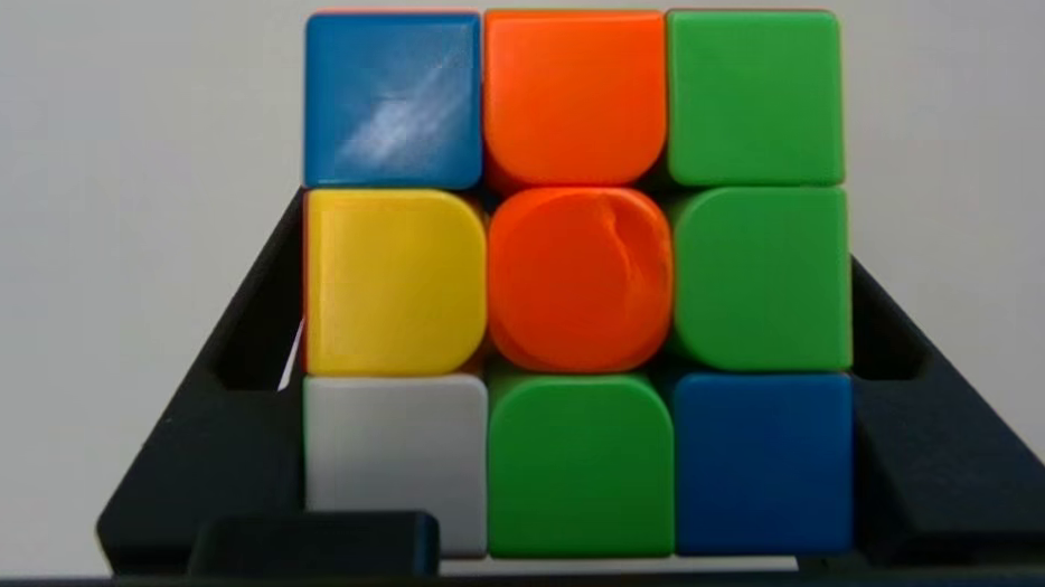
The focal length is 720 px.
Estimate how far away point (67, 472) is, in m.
0.188
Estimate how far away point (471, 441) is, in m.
0.077
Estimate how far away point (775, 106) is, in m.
0.081
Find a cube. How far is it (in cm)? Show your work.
Location: (395, 428)
Endpoints: (306, 465), (486, 465)
Span in the image = 486 − 306 = 180 px
Actual span ≈ 1.9 cm
Depth = focal length × actual span ÷ span in the image = 720 × 1.9 ÷ 180 = 7.6 cm
